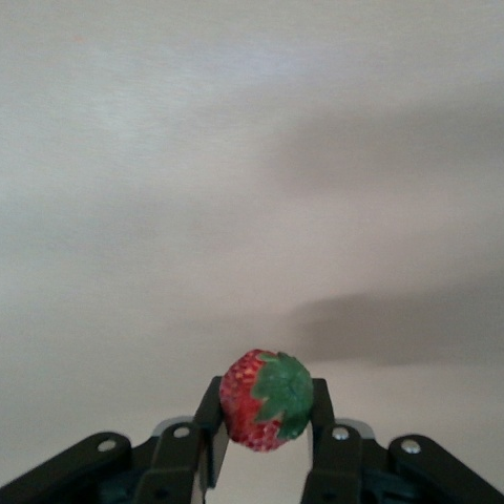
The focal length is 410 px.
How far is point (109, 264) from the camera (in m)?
0.198
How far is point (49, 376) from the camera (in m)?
0.225
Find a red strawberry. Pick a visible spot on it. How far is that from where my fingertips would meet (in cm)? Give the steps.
Where the fingertips would meet: pixel (272, 401), depth ~ 16.4 cm
Red strawberry: pixel (267, 387), depth ~ 12.1 cm
Forward = object depth - fingertip depth = 12.1 - 16.4 = -4.3 cm
Right of the fingertips ~ 0.1 cm
Down from the fingertips ~ -2.0 cm
Distance = sqrt(forward**2 + right**2 + down**2) = sqrt((-4.3)**2 + 0.1**2 + (-2.0)**2) = 4.7 cm
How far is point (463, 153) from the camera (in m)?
0.165
